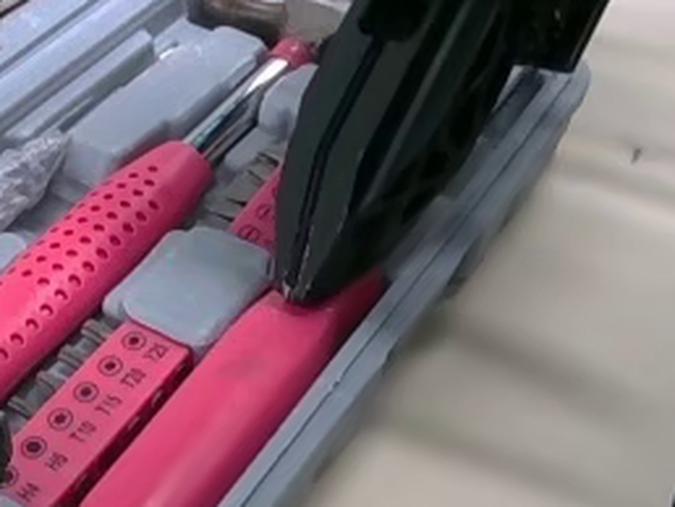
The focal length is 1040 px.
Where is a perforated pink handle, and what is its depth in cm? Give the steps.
Location: (56, 294)
Edges: (4, 269), (66, 340)
Apparent span = √((66 - 4)² + (340 - 269)²) = 94 px
Actual span ≈ 2.0 cm
Distance = focal length × actual span / apparent span = 1040 × 2.0 / 94 = 22.1 cm
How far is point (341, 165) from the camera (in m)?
0.20
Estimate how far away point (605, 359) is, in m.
0.21
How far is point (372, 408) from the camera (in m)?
0.20
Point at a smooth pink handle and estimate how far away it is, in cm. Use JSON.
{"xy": [215, 422], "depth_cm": 18.6}
